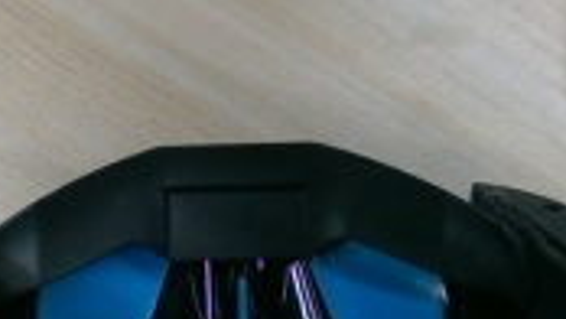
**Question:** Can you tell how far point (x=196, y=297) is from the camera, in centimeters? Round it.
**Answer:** 8 cm from the camera.

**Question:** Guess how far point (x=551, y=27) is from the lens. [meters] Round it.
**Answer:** Somewhere near 0.14 m.

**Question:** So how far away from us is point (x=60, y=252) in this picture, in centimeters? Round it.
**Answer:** 7 cm.

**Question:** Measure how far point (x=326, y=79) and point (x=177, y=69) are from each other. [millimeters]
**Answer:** 28 mm

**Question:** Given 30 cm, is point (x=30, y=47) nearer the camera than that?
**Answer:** yes

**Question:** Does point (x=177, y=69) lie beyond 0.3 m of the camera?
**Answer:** no

